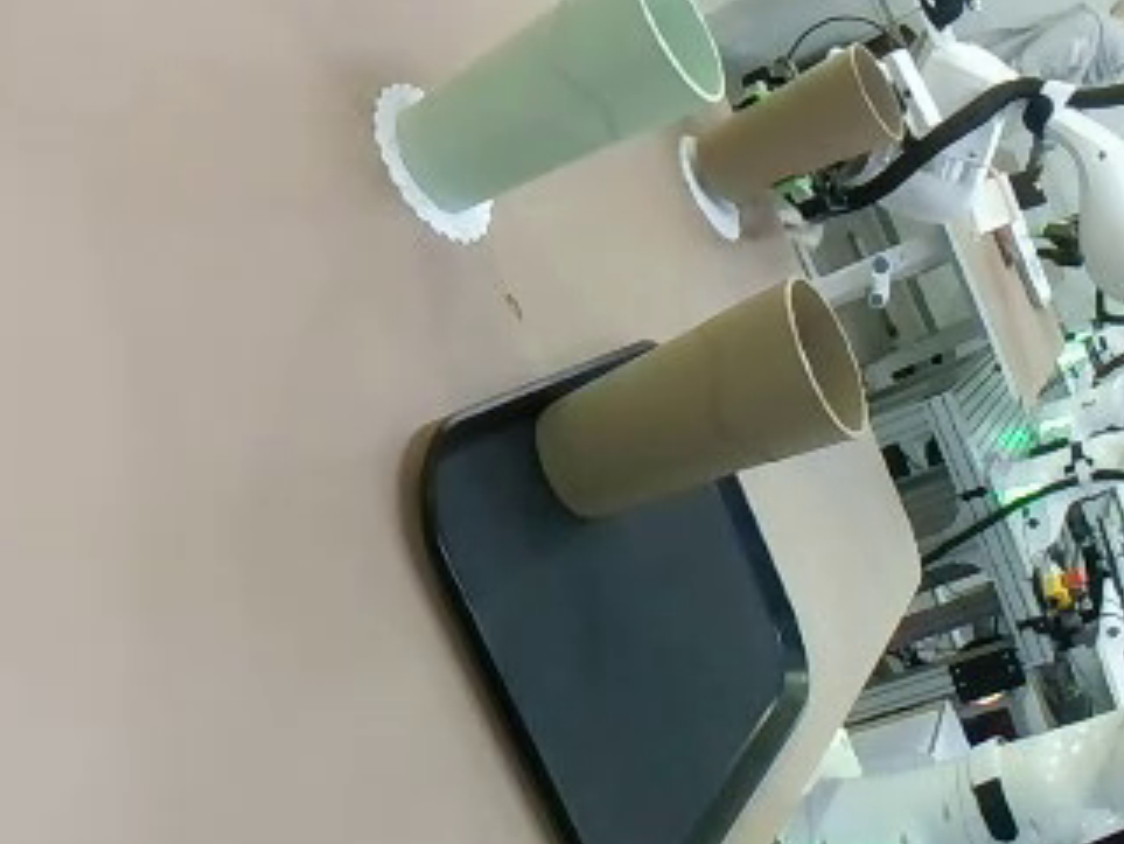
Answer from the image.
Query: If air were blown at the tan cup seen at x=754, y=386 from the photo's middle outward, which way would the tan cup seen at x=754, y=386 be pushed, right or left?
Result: right
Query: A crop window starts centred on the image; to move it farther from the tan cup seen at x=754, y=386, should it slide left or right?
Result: left
